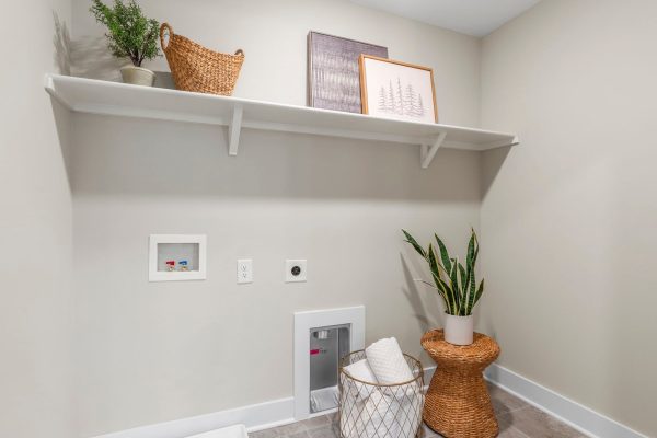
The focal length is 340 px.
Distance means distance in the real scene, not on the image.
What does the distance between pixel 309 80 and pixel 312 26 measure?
0.28 metres

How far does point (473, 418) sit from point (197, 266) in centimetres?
136

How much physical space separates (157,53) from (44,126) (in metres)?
0.49

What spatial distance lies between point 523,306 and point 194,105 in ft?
6.16

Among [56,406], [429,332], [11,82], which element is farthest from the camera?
[429,332]

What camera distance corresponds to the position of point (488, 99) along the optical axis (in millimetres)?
2043

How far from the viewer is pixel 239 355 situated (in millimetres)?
1556

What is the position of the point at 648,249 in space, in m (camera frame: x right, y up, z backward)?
(1.25, -0.12, -1.34)

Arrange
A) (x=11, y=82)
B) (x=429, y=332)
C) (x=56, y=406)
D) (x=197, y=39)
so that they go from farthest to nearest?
1. (x=429, y=332)
2. (x=197, y=39)
3. (x=56, y=406)
4. (x=11, y=82)

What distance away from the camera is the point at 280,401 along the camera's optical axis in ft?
5.30

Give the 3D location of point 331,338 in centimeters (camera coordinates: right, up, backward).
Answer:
(1, -63, -181)

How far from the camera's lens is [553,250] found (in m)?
1.70

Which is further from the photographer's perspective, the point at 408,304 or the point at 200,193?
the point at 408,304

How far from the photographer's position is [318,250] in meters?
1.69

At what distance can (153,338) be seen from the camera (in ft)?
4.68

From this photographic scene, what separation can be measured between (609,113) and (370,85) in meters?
1.03

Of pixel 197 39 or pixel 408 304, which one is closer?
pixel 197 39

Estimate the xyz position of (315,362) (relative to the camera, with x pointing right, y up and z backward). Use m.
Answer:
(-0.07, -0.75, -1.79)

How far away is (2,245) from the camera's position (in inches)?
34.5

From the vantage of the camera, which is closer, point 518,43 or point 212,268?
point 212,268

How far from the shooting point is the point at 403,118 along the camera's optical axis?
1725 mm

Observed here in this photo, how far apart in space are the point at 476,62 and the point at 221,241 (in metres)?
1.82

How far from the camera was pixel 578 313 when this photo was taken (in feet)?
5.20
